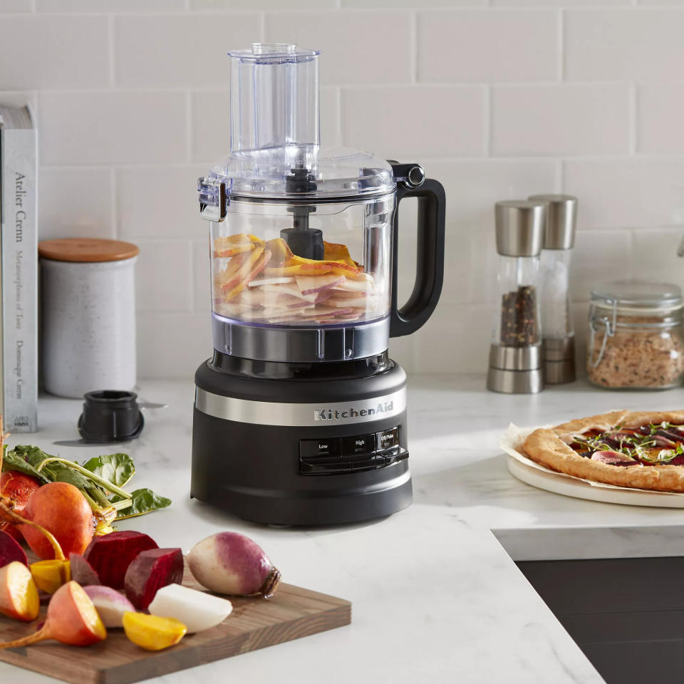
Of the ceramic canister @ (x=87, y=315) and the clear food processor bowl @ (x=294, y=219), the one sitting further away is the ceramic canister.
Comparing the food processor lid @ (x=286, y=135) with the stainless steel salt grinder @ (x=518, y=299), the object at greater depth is the stainless steel salt grinder.
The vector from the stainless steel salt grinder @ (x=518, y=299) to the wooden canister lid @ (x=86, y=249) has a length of 44 cm.
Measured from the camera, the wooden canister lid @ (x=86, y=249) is 170 cm away.
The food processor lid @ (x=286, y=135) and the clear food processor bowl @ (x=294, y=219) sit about 13 cm from each other.
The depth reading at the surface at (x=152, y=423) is 163 cm.
